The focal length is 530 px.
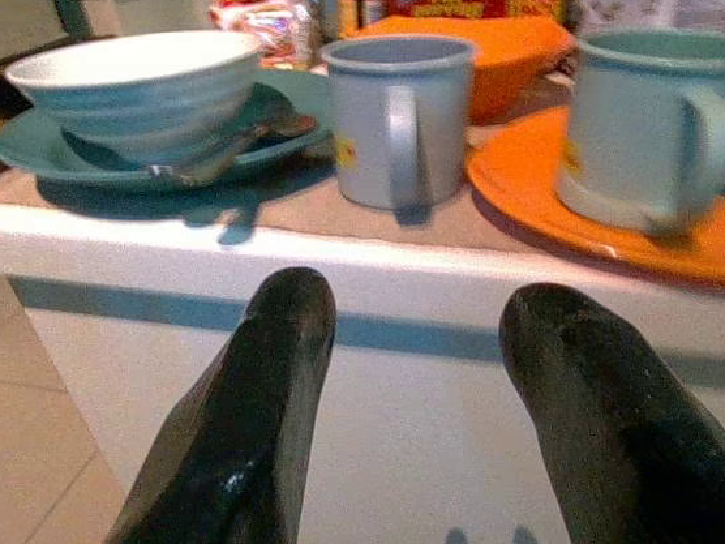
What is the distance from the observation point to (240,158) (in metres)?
0.289

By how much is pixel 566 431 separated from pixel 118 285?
27.3 centimetres

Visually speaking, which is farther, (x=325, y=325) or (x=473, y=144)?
(x=473, y=144)

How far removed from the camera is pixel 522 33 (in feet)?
1.506

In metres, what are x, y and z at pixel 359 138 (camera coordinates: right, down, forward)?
(-0.002, -0.070, 0.273)

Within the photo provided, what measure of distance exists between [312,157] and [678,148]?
0.218m

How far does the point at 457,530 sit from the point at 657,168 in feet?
0.940

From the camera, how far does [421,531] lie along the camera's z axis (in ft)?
1.296

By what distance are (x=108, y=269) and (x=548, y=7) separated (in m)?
0.448

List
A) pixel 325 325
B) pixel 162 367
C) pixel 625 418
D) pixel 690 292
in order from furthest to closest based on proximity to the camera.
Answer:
1. pixel 162 367
2. pixel 690 292
3. pixel 325 325
4. pixel 625 418

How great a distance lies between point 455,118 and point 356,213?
0.073 meters

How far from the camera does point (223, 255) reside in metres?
0.267

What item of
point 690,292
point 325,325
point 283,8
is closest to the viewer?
point 325,325

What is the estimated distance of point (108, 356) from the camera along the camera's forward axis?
1.160 feet

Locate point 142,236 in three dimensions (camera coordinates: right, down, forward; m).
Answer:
(-0.116, -0.019, 0.279)

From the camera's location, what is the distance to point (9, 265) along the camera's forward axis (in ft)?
0.984

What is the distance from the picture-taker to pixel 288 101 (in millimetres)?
406

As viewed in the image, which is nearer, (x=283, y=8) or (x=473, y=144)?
(x=473, y=144)

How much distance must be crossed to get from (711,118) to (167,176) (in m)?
0.255

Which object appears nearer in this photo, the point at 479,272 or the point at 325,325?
the point at 325,325

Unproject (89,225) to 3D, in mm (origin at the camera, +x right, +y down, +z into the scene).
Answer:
(-150, -26, 291)

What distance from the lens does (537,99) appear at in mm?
430

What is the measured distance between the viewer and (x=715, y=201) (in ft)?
0.696
